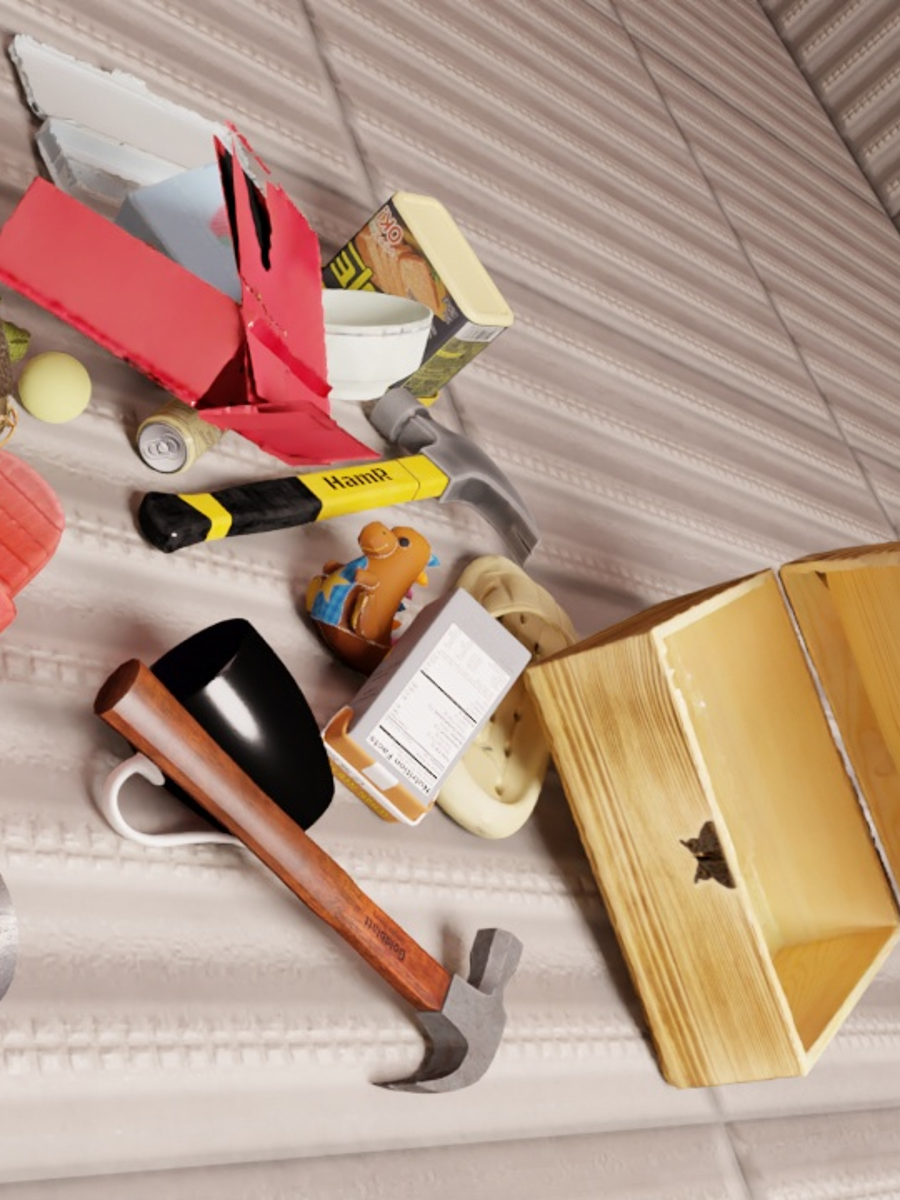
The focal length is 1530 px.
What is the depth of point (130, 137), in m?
1.081
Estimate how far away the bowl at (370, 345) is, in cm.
108.1
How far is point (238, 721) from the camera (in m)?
0.726
